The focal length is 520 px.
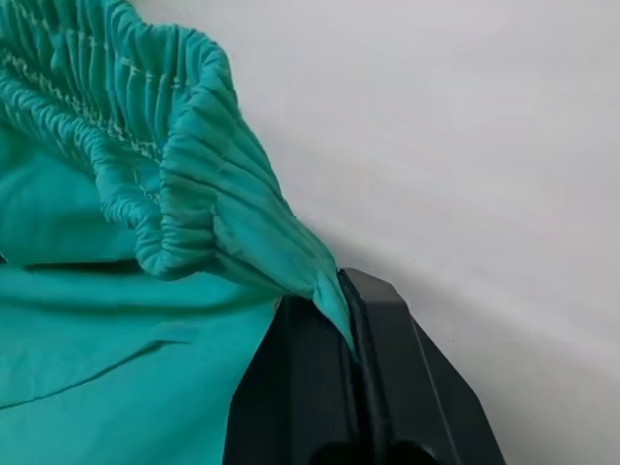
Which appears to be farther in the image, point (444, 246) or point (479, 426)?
point (444, 246)

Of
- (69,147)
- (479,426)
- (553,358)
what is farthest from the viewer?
(553,358)

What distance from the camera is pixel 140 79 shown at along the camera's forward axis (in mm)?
80

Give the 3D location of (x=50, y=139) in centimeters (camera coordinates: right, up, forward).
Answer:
(-5.0, 1.8, 9.7)

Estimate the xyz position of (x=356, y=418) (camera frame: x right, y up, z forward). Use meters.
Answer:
(0.006, -0.022, 0.063)

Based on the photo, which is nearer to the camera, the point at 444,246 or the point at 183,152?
the point at 183,152

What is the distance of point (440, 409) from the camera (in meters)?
0.062

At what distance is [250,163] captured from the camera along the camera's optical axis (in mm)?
77

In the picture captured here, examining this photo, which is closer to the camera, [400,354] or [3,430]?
[400,354]

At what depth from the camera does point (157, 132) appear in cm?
8.3

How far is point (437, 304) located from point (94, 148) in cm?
11.3

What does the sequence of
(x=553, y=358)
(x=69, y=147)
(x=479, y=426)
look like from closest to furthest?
(x=479, y=426) → (x=69, y=147) → (x=553, y=358)

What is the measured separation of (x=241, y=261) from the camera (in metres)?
0.077

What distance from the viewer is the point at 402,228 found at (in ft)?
0.575

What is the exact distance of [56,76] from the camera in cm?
8.8

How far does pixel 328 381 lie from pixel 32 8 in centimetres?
7.6

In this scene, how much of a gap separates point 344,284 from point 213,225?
0.021 metres

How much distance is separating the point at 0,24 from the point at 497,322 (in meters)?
0.147

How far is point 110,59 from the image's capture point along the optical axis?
8.1cm

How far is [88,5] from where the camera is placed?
79 mm

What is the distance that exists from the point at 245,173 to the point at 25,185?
6.8cm

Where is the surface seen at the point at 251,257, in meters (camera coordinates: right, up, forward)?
(-0.008, -0.004, 0.075)
